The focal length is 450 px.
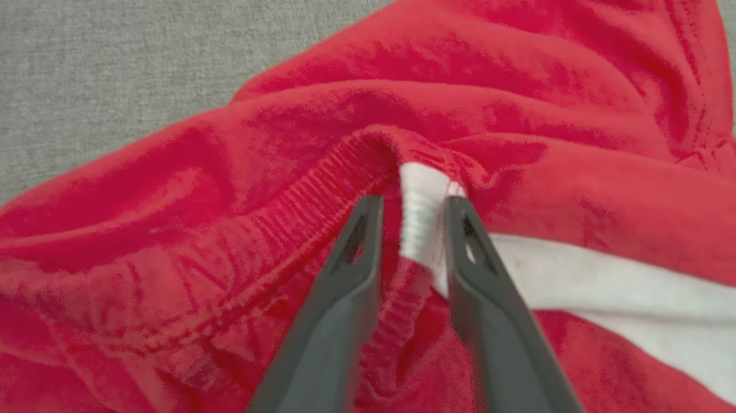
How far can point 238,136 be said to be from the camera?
0.121m

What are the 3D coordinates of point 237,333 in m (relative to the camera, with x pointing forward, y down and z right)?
(0.113, 0.031, -0.032)

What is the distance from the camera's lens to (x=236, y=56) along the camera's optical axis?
0.468 ft

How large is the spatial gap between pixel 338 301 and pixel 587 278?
7.2 cm

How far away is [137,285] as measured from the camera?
0.111 metres

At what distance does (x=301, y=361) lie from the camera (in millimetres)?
66

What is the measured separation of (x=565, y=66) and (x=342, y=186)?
3.27 inches

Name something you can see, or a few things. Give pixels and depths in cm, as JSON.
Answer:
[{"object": "elastic waistband", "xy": [291, 208], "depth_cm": 12.1}]

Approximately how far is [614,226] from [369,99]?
7.3 centimetres

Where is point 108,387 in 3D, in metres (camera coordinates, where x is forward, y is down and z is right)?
(0.107, 0.042, -0.060)

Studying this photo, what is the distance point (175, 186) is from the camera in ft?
0.395

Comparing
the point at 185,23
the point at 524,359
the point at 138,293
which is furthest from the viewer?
the point at 185,23

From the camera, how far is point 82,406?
0.355 ft

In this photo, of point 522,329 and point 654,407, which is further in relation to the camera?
point 654,407

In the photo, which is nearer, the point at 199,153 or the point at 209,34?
the point at 199,153

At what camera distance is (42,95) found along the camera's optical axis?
0.131 metres

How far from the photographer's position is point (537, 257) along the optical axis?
4.47 inches

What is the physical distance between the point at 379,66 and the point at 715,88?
12.7 centimetres
